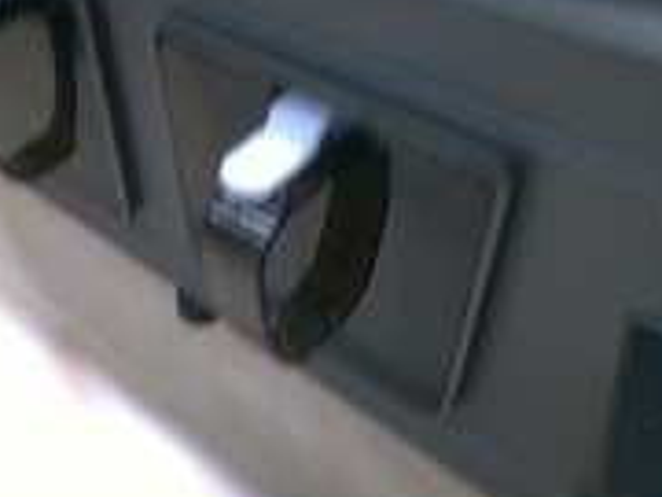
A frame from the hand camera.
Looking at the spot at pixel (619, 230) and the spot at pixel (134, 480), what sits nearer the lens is the spot at pixel (619, 230).
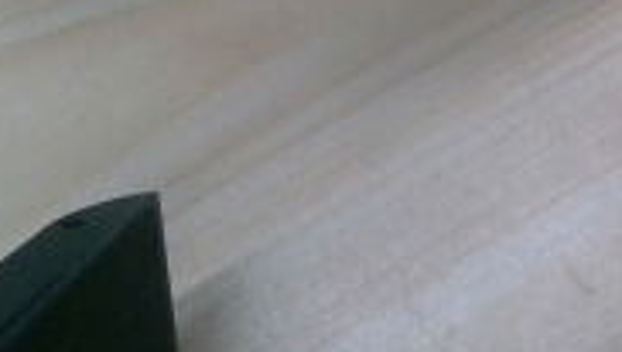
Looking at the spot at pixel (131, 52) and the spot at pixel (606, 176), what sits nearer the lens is the spot at pixel (606, 176).
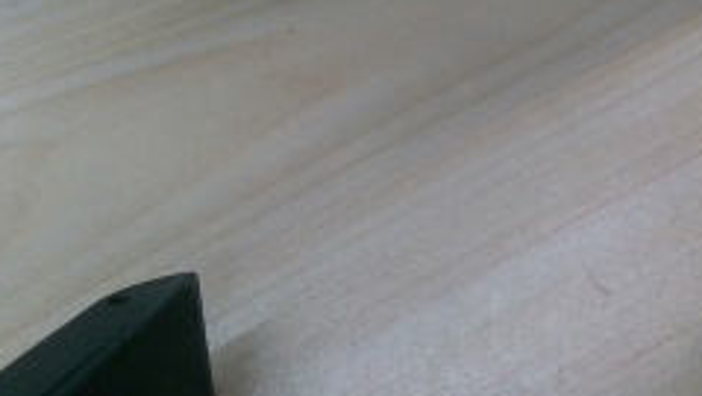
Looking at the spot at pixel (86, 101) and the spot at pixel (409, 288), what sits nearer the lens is the spot at pixel (409, 288).
